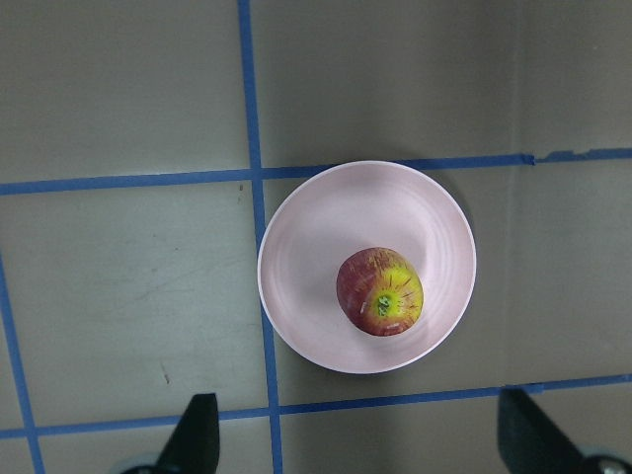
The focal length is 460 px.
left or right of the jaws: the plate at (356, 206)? right
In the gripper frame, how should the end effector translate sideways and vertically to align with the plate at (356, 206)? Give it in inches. right 0.8 in / up 2.3 in
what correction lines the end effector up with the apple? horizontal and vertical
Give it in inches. right 1.3 in / up 0.1 in
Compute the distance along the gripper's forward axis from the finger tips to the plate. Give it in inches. 9.7 in
